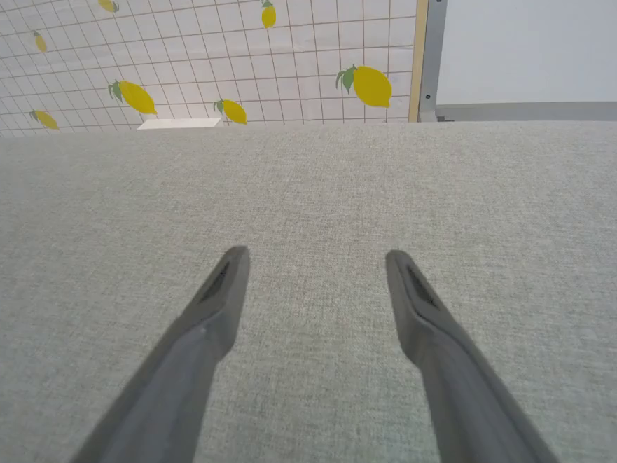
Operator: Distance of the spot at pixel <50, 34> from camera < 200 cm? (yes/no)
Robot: yes
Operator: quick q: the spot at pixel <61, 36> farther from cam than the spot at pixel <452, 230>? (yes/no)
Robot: yes
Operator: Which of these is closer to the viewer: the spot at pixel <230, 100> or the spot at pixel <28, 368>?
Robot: That's the spot at pixel <28, 368>.
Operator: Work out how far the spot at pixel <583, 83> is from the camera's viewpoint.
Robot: The camera is 79.1 cm from the spot at pixel <583, 83>.
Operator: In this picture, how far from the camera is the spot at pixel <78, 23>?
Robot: Maybe 73.7 cm.
